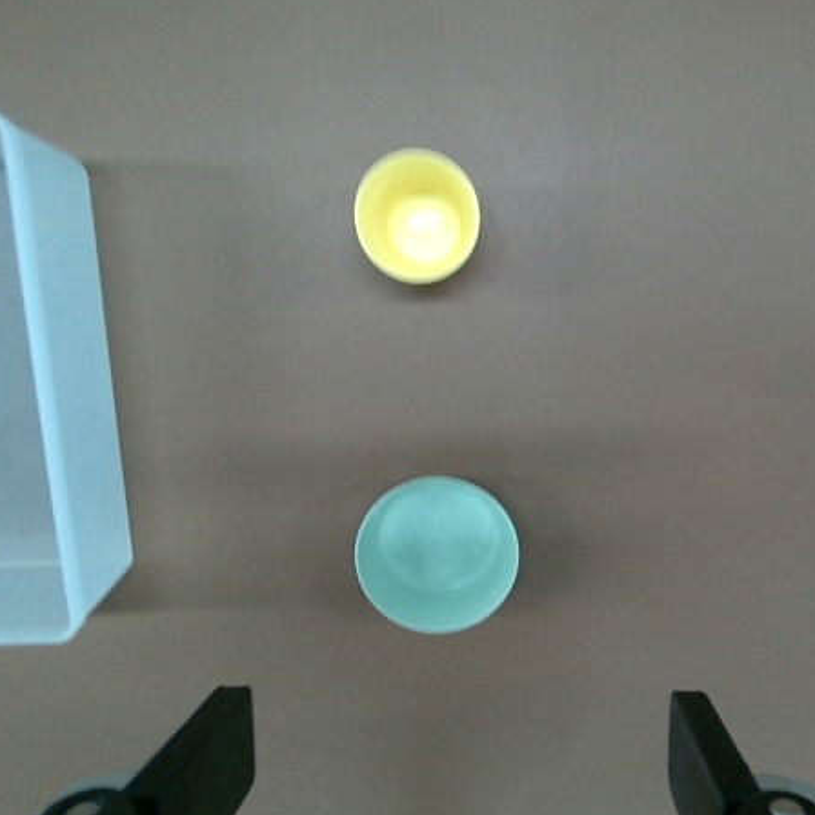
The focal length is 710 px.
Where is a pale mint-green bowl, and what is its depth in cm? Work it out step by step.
Location: (437, 546)
Edge pixels: (355, 554), (517, 554)
Apparent span = 517 − 355 = 162 px
Physical span ≈ 12.3 cm
Depth = focal length × physical span / apparent span = 710 × 12.3 / 162 = 53.9 cm
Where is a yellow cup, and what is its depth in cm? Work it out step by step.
Location: (417, 208)
Edge pixels: (417, 150), (417, 282)
Apparent span = 282 − 150 = 132 px
Physical span ≈ 8.7 cm
Depth = focal length × physical span / apparent span = 710 × 8.7 / 132 = 46.8 cm
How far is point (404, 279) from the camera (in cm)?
51.8
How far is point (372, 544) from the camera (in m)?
0.55
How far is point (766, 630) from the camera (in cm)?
59.8
